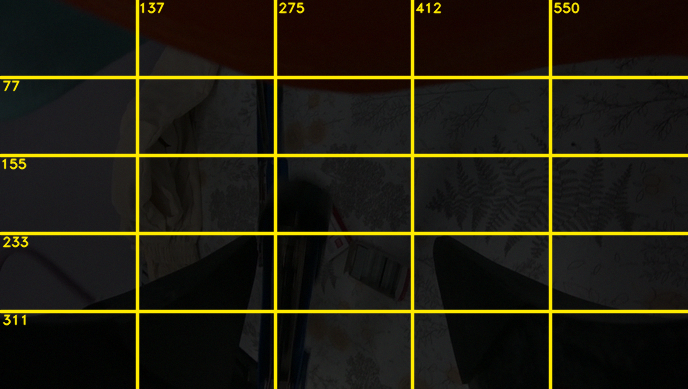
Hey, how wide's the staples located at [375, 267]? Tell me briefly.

The staples located at [375, 267]: about 4.3 centimetres.

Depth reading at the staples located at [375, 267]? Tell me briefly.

About 37.3 centimetres from the camera.

